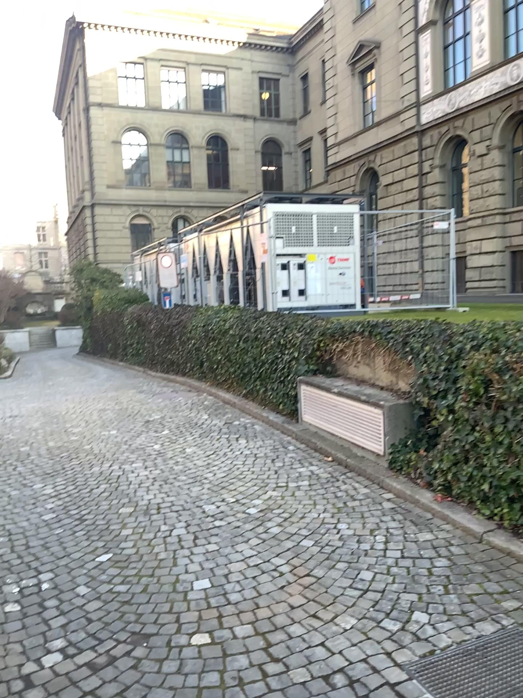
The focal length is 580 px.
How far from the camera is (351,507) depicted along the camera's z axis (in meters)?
4.22

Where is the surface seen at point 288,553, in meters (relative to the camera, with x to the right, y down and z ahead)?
(0.17, 1.30, 3.57)

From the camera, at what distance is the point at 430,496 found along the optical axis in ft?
13.9

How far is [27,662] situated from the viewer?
8.70ft

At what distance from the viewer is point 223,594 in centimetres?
314

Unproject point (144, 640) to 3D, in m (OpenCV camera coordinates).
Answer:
(-0.55, 1.43, 2.77)

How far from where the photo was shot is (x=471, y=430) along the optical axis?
396 centimetres

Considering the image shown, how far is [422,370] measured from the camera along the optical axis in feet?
15.4

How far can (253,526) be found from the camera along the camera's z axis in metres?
4.00

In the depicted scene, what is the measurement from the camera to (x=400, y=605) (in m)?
2.92

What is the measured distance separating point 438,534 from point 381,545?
39 cm

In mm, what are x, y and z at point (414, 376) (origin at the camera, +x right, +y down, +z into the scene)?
(1275, 290, 4820)

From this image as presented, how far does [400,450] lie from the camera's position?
15.6 feet

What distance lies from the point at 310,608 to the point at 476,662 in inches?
32.4
